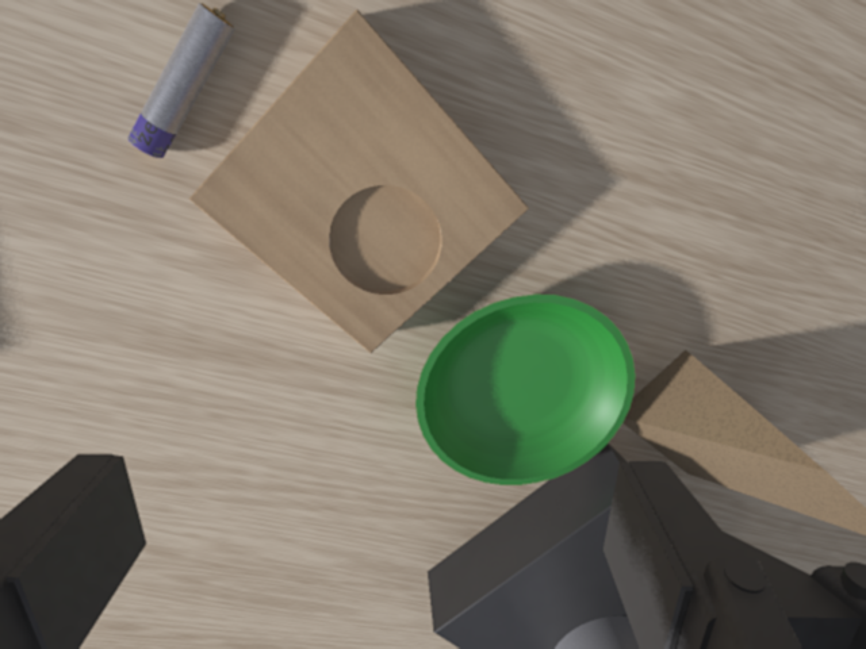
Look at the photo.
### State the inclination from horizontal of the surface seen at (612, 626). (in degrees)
90

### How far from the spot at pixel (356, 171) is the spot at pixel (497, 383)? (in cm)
10

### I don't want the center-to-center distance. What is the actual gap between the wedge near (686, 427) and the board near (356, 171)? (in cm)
10

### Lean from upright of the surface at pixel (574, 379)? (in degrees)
88

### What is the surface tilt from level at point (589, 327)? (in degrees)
48

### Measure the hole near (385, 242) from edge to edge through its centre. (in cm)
4

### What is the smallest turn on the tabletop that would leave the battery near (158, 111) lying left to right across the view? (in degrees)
53

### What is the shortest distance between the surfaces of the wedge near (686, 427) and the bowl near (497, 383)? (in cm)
1

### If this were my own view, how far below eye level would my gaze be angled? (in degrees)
65

